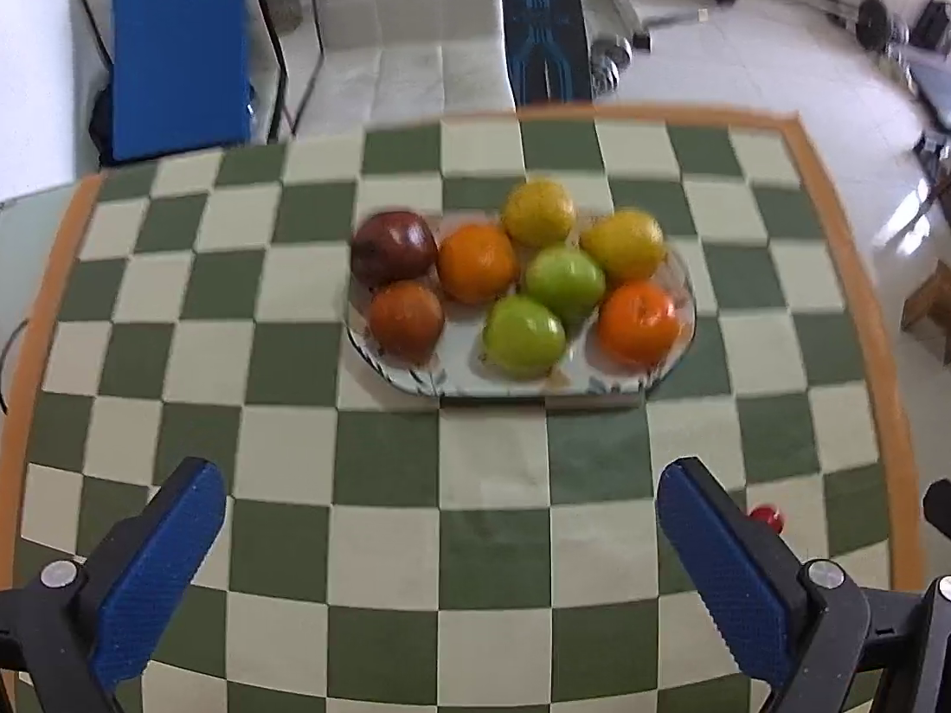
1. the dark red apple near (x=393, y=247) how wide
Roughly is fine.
63 mm
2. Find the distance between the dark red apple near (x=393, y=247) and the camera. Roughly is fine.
375 mm
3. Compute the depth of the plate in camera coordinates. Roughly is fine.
397 mm
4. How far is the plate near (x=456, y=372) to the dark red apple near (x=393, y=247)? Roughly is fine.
105 mm
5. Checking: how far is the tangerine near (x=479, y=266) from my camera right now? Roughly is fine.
388 mm
